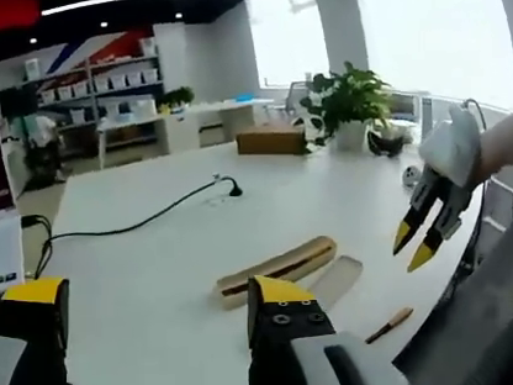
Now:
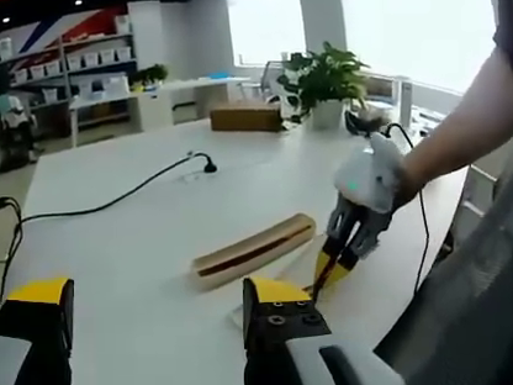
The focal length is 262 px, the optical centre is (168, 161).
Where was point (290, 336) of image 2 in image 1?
[295, 335]
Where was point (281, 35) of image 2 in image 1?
[304, 53]
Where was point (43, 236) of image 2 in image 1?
[72, 253]
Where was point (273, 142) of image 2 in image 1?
[297, 165]
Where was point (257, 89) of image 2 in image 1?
[282, 111]
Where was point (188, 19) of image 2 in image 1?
[212, 40]
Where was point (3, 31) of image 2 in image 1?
[30, 52]
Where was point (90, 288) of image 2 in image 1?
[113, 303]
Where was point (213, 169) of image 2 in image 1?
[239, 193]
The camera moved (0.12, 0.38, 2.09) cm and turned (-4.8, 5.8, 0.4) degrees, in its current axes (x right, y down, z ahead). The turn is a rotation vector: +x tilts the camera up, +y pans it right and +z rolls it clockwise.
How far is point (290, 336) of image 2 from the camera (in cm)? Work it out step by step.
In image 1: (295, 335)
Lens distortion: too large to triangulate
Depth by eye ≈ 6.2 cm
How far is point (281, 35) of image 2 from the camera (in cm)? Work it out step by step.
In image 1: (304, 53)
Lens distortion: too large to triangulate
Depth by eye ≈ 326.7 cm
